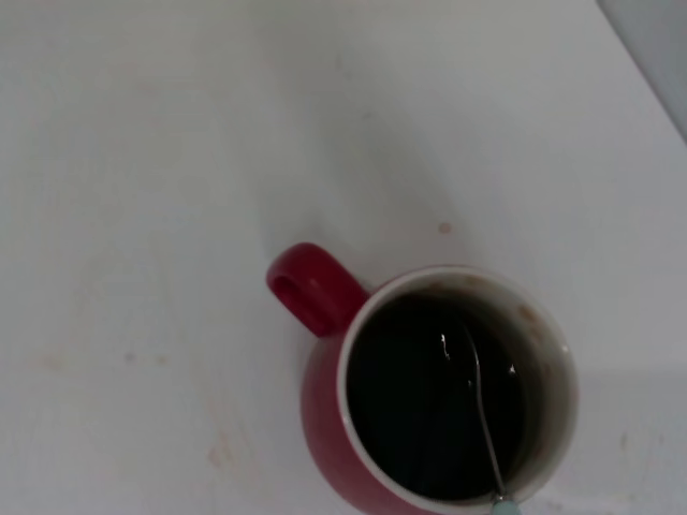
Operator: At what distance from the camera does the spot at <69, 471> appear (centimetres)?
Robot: 25.8 cm
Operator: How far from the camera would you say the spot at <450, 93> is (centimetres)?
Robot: 33.8 cm
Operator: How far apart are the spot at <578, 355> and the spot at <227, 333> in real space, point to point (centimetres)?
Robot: 16.2 cm
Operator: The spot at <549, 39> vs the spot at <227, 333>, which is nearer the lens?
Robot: the spot at <227, 333>
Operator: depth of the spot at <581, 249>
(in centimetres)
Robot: 32.2 cm
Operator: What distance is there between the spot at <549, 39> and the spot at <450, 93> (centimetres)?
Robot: 6.9 cm
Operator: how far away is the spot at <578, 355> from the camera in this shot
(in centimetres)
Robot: 30.5 cm
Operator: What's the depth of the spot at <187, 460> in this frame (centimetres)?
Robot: 26.6 cm
